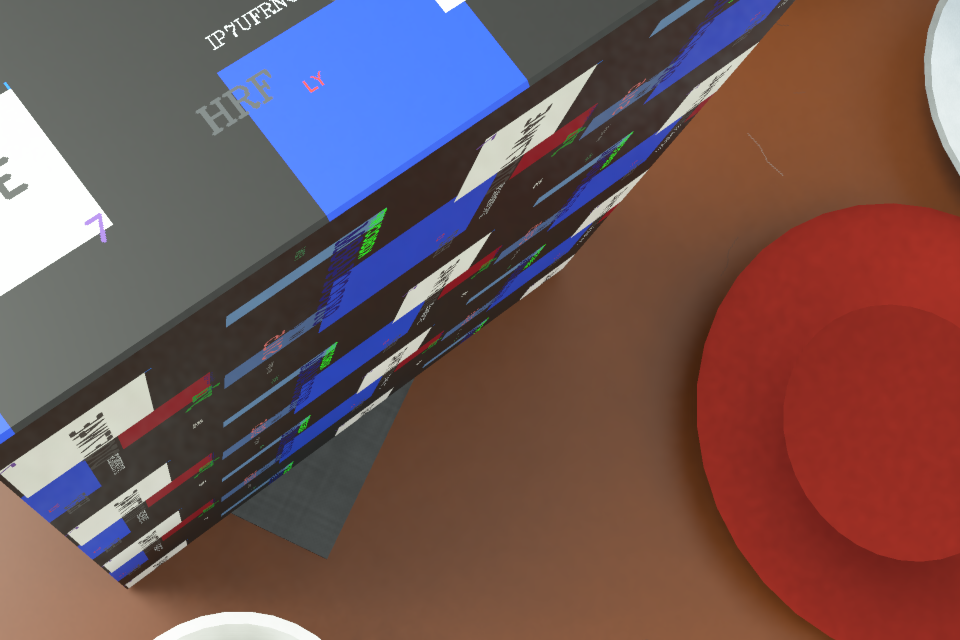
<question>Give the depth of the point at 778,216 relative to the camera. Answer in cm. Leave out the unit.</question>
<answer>51.7</answer>
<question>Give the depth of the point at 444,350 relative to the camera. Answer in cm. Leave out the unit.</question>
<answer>45.7</answer>
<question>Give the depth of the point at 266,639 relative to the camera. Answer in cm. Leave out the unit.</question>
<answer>36.0</answer>
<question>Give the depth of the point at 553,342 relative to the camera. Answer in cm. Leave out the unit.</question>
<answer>48.6</answer>
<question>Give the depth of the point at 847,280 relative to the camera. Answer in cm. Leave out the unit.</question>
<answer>50.5</answer>
